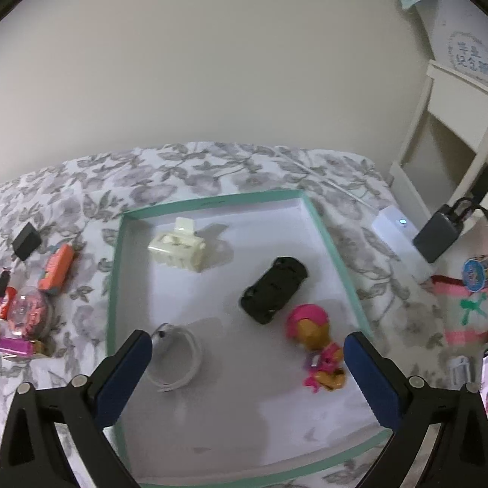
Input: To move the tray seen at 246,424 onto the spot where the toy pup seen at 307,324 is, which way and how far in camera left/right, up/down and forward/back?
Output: 5.0 centimeters to the right, 9.0 centimeters up, 1.4 centimeters forward
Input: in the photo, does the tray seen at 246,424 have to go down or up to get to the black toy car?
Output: Up
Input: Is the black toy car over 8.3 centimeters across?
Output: No
